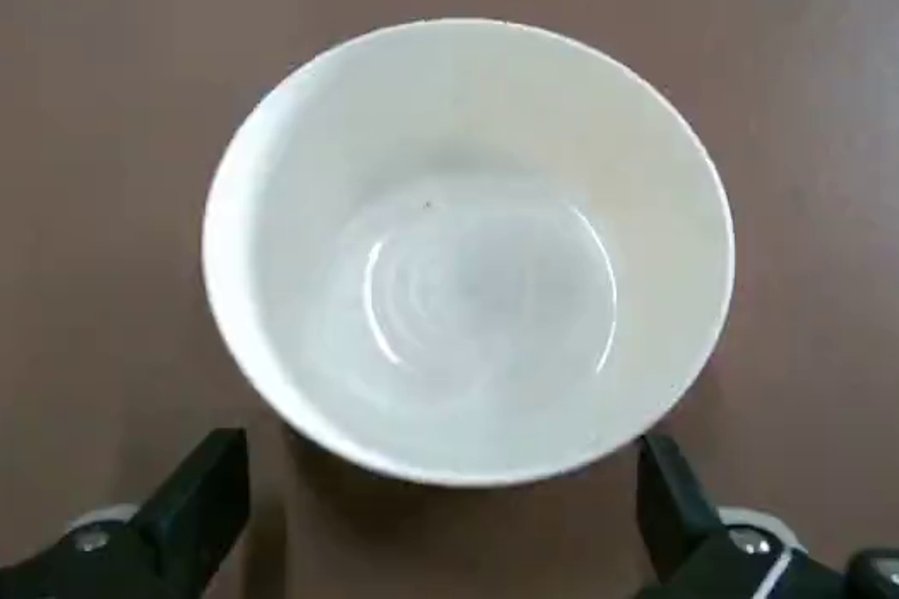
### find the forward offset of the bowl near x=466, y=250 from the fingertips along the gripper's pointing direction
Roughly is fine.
2 inches

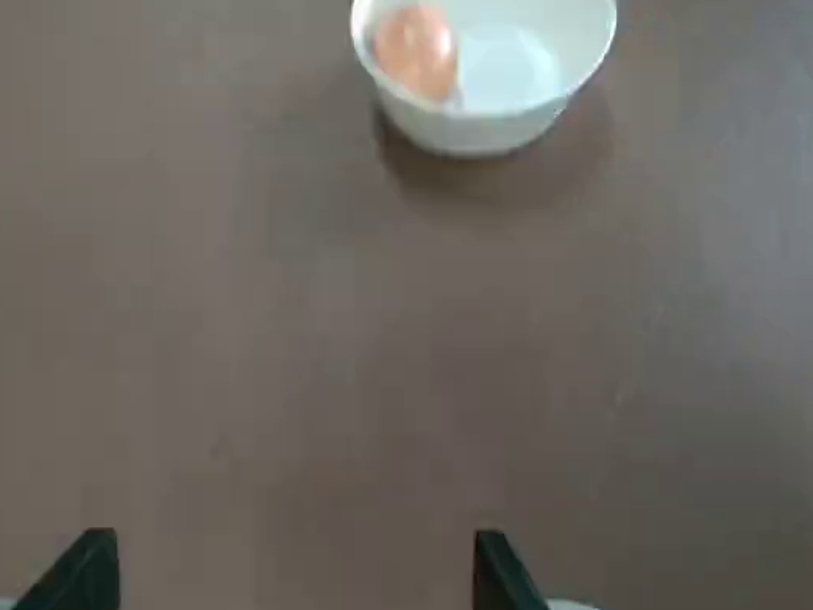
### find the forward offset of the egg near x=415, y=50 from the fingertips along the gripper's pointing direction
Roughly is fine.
7 inches

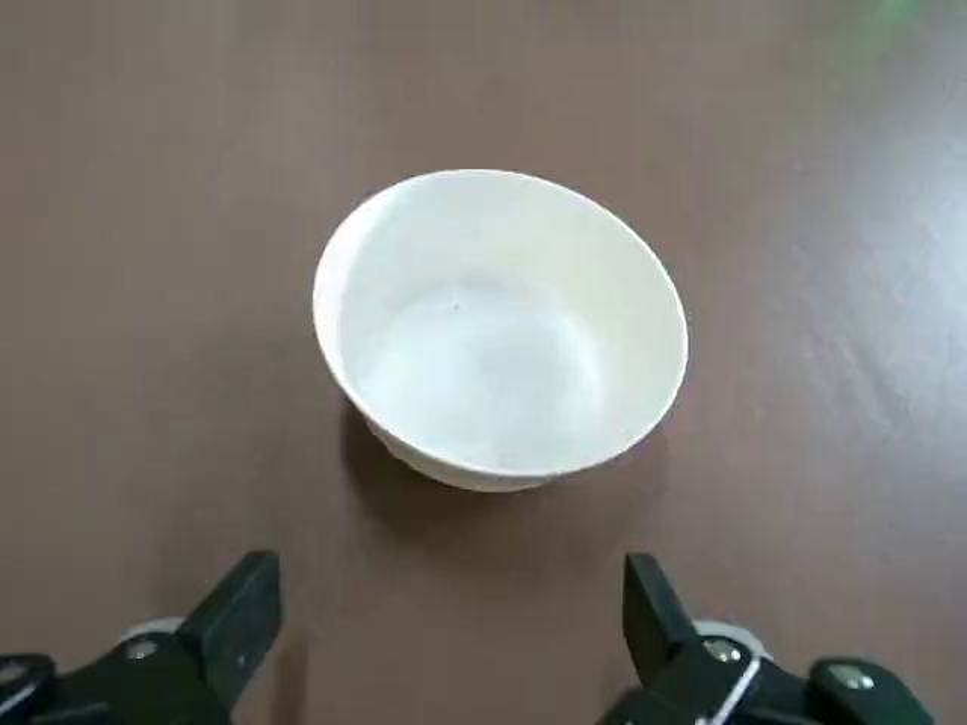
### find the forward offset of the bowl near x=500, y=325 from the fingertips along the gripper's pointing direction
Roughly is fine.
3 inches

